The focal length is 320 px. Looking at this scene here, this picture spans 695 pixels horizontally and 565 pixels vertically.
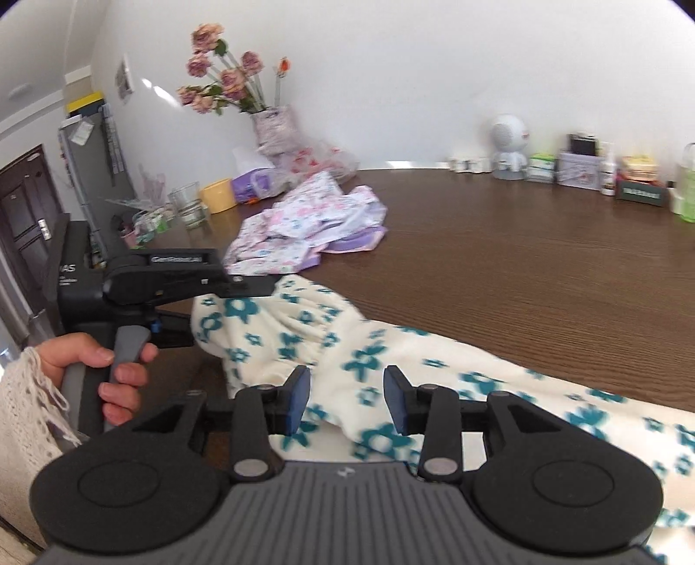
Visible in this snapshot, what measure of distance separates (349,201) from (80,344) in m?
0.395

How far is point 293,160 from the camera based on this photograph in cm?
83.5

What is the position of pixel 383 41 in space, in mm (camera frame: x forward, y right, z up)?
(601, 85, 610)

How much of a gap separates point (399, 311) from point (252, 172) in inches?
25.58

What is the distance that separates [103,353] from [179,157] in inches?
70.46

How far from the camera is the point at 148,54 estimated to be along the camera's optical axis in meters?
1.190

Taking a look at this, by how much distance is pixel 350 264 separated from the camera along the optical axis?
1.283ft

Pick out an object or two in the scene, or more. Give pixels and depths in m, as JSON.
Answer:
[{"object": "wall", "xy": [413, 65], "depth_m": 0.606}, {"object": "garment", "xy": [391, 348], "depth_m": 0.223}, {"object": "table", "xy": [543, 270], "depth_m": 0.295}]

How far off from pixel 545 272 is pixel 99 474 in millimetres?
359

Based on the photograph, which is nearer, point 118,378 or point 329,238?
point 118,378

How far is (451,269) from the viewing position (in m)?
0.334

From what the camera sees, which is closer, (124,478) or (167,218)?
(124,478)

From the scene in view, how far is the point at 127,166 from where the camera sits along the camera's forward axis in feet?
7.333

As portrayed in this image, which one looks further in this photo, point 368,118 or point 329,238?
point 368,118

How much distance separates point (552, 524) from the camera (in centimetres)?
3.4

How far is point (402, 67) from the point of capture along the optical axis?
24.51 inches

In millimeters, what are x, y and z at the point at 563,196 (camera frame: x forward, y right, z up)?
(445, 367, 168)

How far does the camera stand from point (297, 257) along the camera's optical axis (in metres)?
0.407
